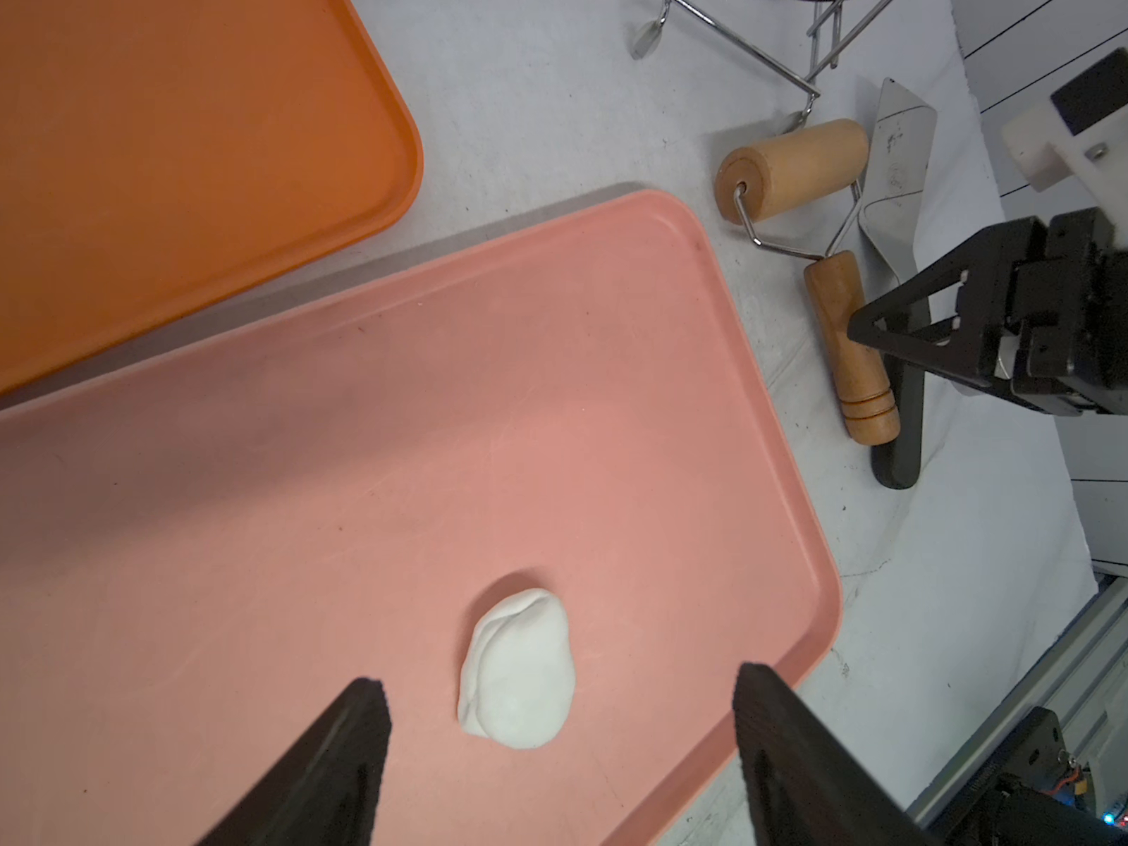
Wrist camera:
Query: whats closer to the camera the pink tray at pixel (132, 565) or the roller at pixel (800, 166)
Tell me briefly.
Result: the pink tray
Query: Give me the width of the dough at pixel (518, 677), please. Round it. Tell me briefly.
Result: The dough at pixel (518, 677): about 0.05 m.
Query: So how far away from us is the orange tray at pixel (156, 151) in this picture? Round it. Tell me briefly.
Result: 0.18 m from the camera.
